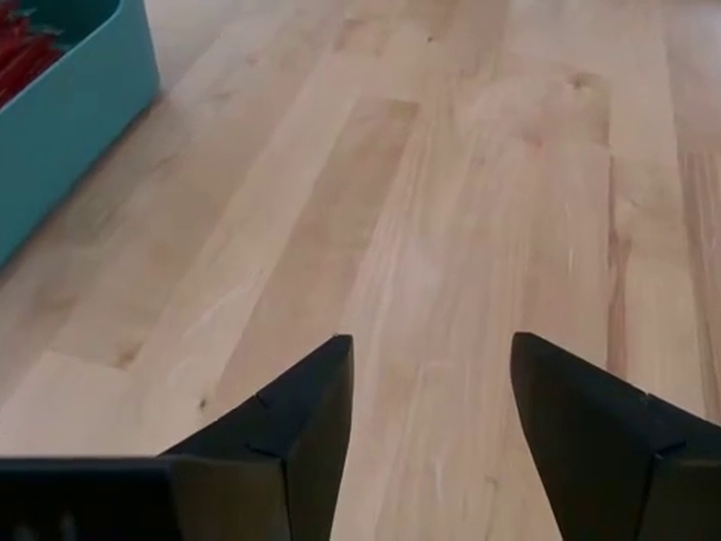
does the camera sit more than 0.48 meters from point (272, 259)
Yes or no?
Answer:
No
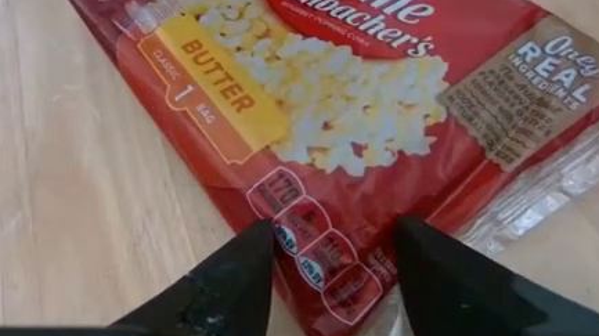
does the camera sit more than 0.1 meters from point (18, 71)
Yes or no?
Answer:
Yes
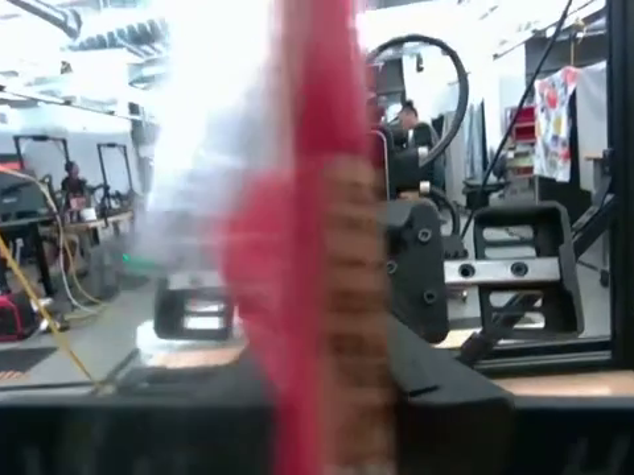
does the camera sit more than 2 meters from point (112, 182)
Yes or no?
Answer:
Yes
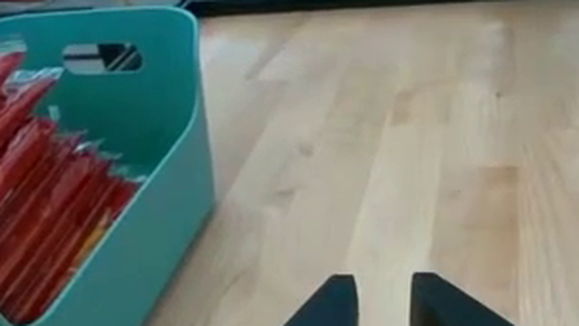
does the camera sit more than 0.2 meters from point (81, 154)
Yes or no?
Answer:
Yes
